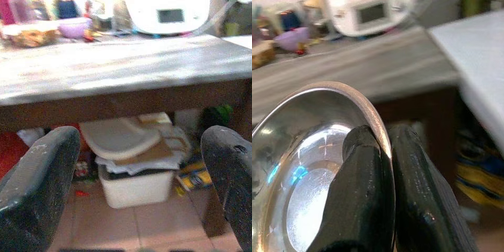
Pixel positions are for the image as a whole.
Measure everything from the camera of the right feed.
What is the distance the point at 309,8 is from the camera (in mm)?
845

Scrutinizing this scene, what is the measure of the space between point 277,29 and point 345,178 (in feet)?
3.451

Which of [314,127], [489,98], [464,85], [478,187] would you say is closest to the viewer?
[314,127]

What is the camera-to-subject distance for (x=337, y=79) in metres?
0.474

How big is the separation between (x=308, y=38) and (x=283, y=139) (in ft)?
2.735

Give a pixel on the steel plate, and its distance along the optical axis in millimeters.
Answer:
(286, 195), 162 millimeters

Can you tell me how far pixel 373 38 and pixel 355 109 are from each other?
1.975 ft

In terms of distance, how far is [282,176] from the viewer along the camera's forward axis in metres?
0.167

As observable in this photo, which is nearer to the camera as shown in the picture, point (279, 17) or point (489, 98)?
point (489, 98)

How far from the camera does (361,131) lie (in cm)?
8.9

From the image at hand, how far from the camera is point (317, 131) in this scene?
0.162 meters

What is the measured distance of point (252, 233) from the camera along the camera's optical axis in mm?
156

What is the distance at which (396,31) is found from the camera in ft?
2.136

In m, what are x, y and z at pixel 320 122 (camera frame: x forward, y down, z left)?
(0.158, -0.003, 0.043)

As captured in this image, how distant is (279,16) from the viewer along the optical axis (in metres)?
0.869

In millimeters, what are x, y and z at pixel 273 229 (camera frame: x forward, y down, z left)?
(158, 78, 79)

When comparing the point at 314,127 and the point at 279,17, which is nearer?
the point at 314,127

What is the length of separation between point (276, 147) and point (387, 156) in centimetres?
12.5
